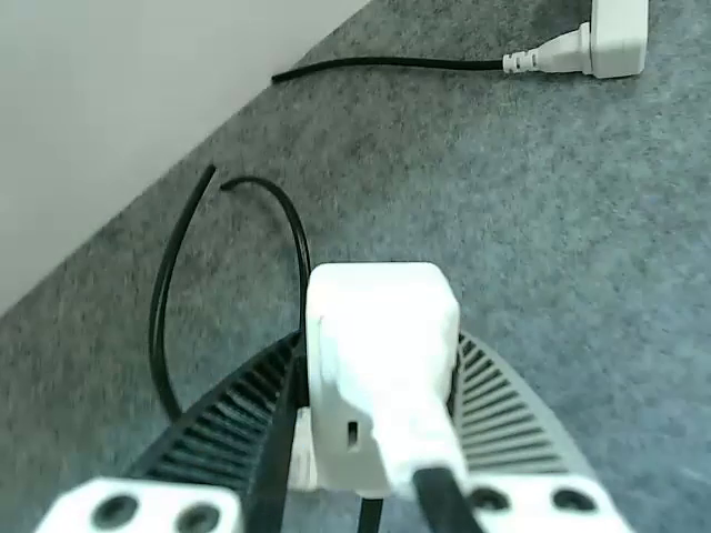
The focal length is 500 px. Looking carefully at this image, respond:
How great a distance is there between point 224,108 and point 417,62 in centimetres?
11.0

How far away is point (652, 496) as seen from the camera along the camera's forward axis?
0.181 meters

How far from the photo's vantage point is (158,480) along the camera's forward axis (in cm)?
8.0

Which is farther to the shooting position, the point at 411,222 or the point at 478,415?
the point at 411,222

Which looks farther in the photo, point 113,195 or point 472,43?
point 113,195

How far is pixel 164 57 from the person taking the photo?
0.798 feet

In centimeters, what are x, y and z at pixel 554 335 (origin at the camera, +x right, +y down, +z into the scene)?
(8.2, 2.9, 20.7)

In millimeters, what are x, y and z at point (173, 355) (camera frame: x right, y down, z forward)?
(-94, 46, 261)

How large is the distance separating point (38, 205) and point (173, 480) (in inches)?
9.68

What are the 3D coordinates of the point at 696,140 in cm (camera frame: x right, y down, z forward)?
(14.2, -5.2, 20.9)

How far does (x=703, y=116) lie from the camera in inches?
8.28

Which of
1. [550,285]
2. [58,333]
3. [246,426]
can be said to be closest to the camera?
[246,426]

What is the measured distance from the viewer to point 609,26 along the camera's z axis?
0.205 meters

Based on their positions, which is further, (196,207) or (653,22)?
(196,207)

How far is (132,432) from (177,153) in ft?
0.506

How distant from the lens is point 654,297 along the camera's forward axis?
0.199 m

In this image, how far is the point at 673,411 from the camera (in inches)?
7.33

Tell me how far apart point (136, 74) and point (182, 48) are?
0.085 ft

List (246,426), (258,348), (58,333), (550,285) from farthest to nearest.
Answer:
(58,333)
(258,348)
(550,285)
(246,426)

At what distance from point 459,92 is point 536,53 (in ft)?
0.125

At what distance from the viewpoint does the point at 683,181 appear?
20.6 centimetres

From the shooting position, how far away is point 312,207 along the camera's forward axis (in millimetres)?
258

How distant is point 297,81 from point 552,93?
13.4 cm
